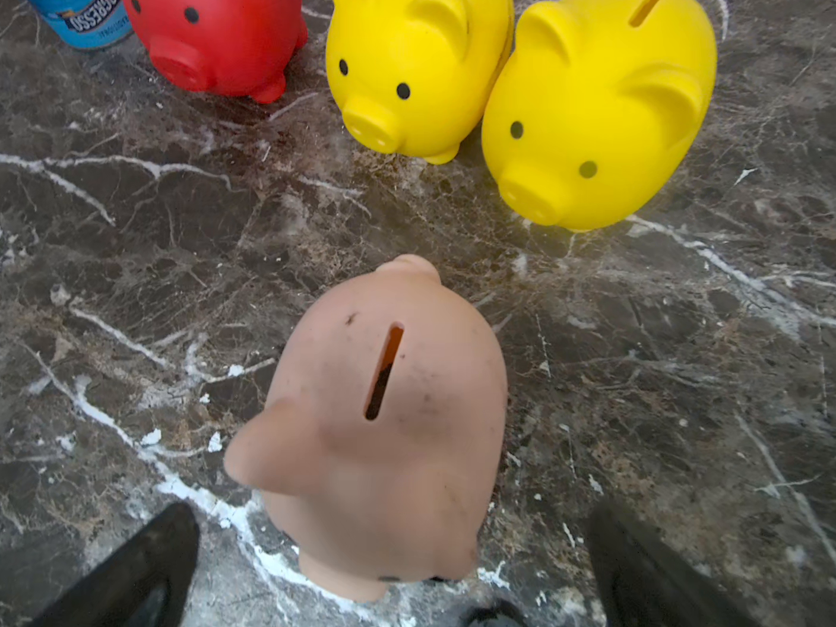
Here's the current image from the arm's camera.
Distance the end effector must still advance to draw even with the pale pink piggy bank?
Approx. 3.0 cm.
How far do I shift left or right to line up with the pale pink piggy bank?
Left by 0.8 cm.
